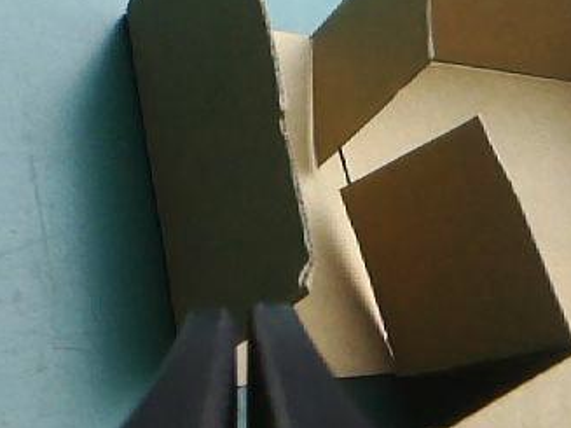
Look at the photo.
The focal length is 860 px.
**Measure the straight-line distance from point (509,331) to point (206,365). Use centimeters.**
Close to 25 cm.

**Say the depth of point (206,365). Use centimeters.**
Close to 10 cm.

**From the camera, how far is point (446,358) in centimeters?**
37 cm, roughly.

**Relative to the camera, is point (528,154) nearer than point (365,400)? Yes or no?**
No

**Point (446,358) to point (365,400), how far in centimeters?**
Around 4 cm, point to point.

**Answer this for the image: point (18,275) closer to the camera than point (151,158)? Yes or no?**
Yes

